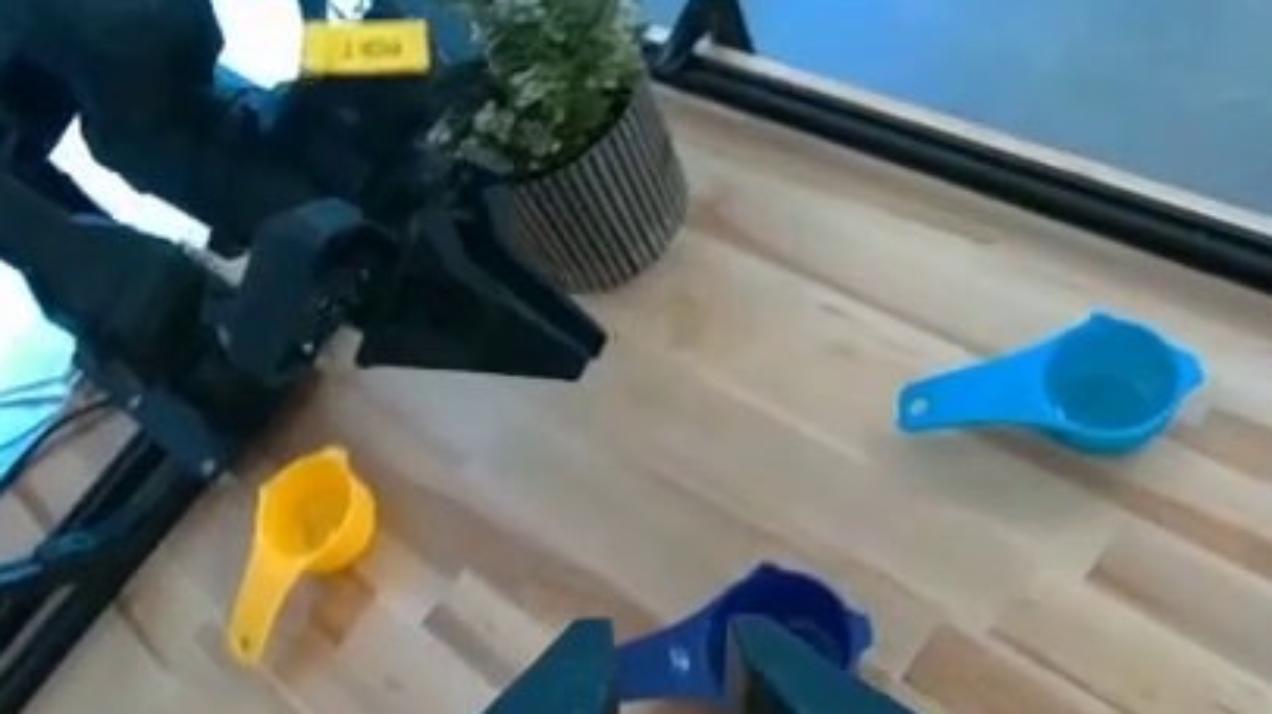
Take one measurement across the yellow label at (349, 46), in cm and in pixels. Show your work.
Physical span ~ 4.0 cm
Endpoints: (305, 46), (427, 46)
Apparent span = 427 - 305 = 122 px
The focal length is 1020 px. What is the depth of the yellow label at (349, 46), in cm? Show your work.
Depth = focal length * physical span / apparent span = 1020 * 4.0 / 122 = 33.4 cm
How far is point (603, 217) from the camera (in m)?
0.62
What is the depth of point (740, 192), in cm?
67.5
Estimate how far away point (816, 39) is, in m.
1.87
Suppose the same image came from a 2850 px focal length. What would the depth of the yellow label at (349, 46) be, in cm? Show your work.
Depth = focal length * physical span / apparent span = 2850 * 4.0 / 122 = 93.4 cm
